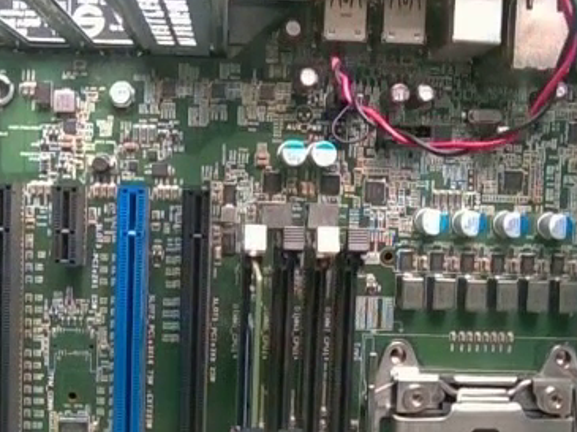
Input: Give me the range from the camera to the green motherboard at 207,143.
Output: 20.2 centimetres
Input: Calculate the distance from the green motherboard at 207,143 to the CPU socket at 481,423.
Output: 12.7 centimetres
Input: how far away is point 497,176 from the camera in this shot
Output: 21.2 centimetres
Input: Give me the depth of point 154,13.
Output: 15.2 centimetres
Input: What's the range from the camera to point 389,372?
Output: 21.1 centimetres
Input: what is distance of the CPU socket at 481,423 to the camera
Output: 20.7 centimetres
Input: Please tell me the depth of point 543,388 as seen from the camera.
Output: 21.2 centimetres
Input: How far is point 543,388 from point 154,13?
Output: 17.0 centimetres
